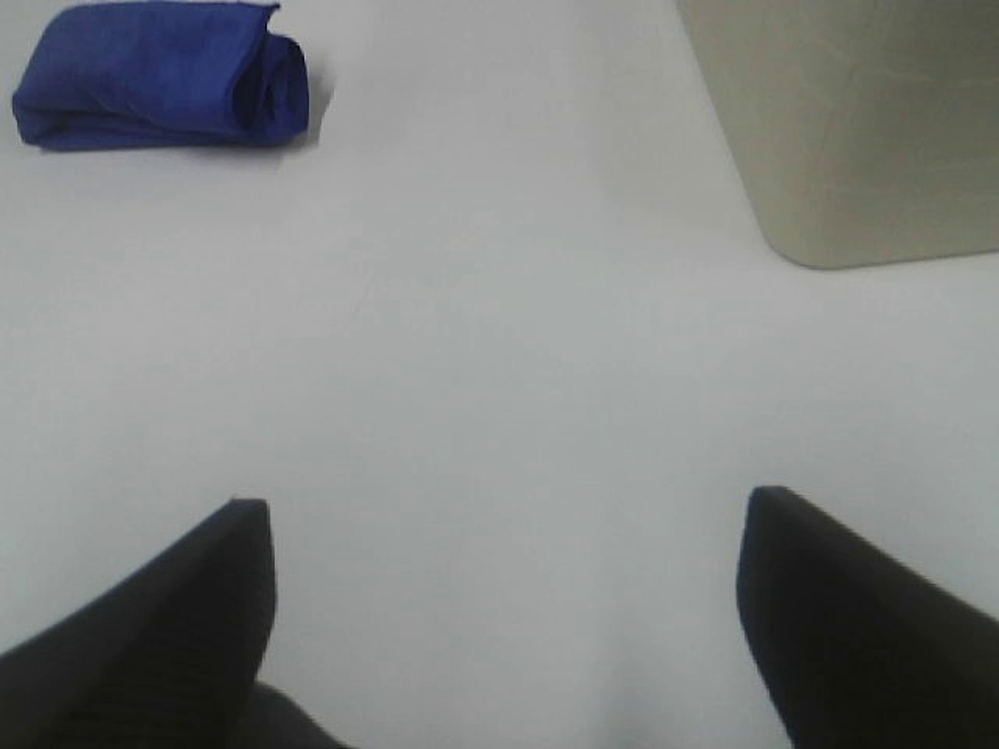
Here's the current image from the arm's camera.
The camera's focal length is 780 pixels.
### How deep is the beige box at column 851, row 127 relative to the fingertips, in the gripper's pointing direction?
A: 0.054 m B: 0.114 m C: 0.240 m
C

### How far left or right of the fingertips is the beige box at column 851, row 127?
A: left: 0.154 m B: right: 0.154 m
B

